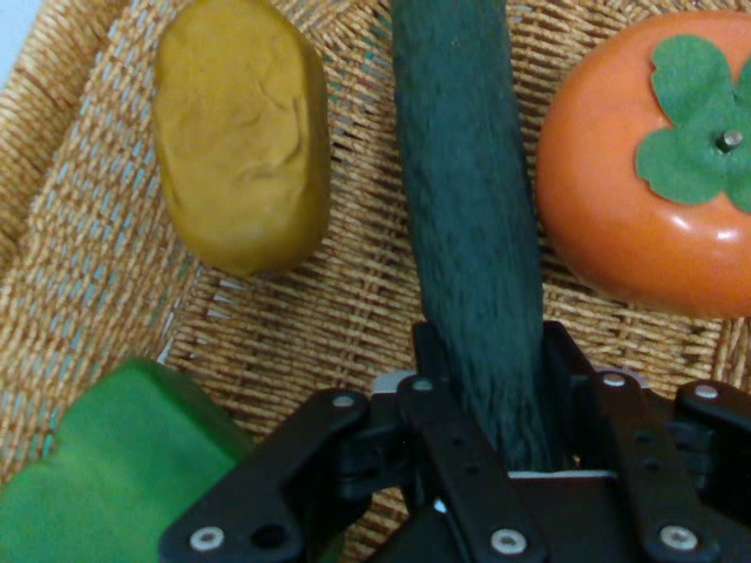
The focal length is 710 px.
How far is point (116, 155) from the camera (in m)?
0.237
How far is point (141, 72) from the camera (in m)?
0.238
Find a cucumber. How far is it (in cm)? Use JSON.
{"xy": [464, 176], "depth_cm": 18.3}
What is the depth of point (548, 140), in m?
0.195
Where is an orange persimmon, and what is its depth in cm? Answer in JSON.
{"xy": [645, 199], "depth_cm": 17.6}
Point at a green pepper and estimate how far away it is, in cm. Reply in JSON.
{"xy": [107, 470], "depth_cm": 17.6}
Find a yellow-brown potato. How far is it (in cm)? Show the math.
Pixel: (248, 141)
Opposite edges: (155, 141), (327, 133)
Size in pixels = sqrt((327 - 155)^2 + (141 - 133)^2) = 172 px
Real size ≈ 5.3 cm
Depth = focal length * real size / size in pixels = 710 * 5.3 / 172 = 21.9 cm
